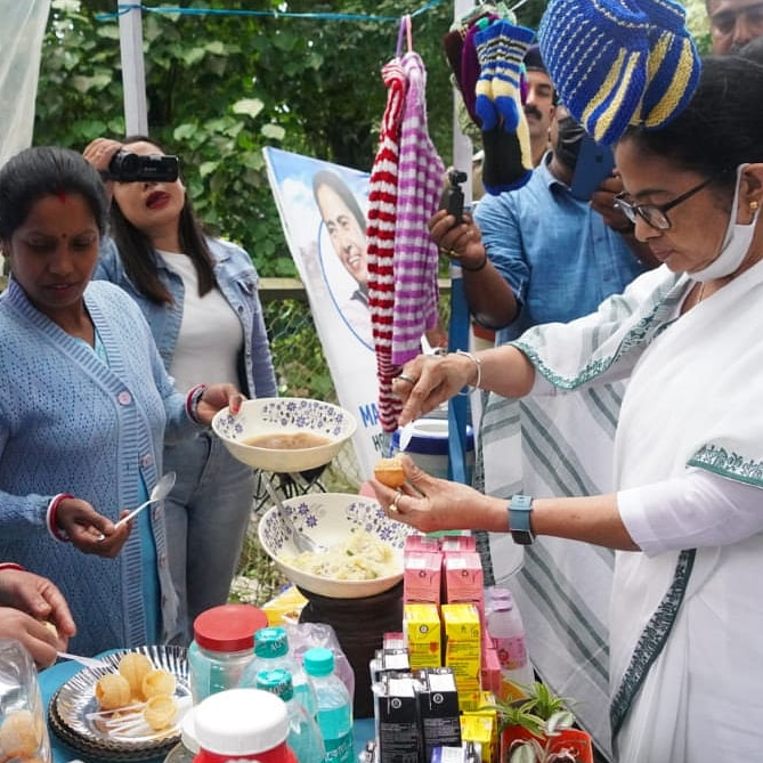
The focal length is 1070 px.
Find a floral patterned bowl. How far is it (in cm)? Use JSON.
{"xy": [338, 544], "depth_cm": 162.8}
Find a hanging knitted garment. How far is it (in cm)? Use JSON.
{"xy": [403, 229], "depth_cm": 166.1}
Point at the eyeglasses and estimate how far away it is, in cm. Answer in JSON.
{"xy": [658, 211], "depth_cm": 135.7}
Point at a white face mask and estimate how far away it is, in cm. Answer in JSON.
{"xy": [731, 242], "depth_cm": 135.0}
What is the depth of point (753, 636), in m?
1.307
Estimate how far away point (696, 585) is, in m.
1.351
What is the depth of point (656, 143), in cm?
132.1
